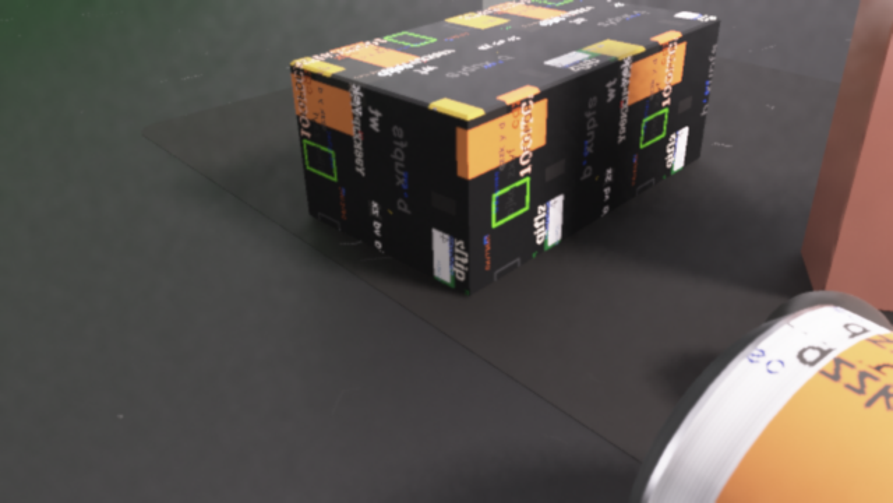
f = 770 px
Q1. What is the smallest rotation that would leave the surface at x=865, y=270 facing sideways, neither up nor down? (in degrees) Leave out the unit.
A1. 0

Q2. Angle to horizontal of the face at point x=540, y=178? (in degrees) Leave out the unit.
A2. 90

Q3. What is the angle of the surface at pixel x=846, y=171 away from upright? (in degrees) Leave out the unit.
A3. 1

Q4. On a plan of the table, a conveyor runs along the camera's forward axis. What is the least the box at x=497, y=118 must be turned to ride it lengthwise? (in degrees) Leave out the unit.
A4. 45

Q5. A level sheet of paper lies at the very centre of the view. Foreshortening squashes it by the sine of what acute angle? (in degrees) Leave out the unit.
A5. 30

